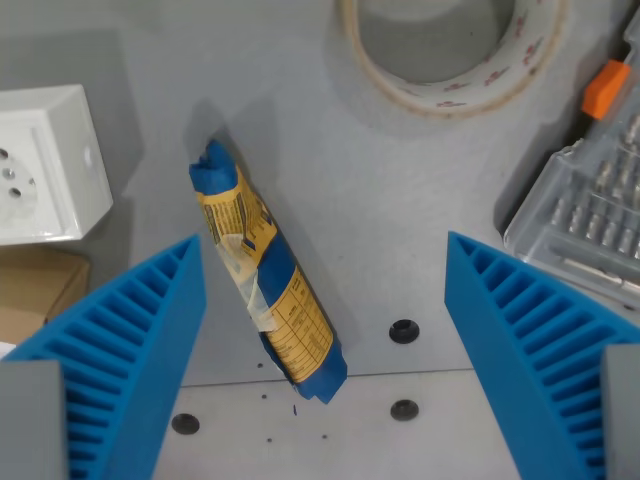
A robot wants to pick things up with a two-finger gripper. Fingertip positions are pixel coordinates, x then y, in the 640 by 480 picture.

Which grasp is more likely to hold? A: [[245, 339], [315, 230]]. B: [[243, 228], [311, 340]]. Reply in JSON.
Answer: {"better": "A", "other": "too_narrow"}

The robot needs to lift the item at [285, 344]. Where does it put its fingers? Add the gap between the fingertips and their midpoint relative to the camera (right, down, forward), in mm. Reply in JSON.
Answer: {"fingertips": [[232, 288], [314, 255]], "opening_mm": 49, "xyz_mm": [-27, 14, 328]}

